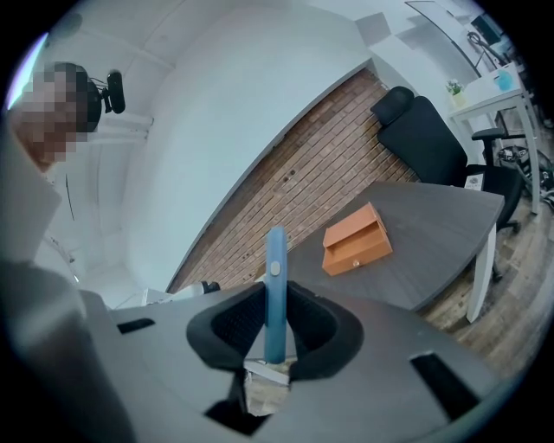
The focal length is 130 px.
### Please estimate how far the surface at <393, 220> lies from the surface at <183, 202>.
146.1 cm

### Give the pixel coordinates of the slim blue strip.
<274, 286>

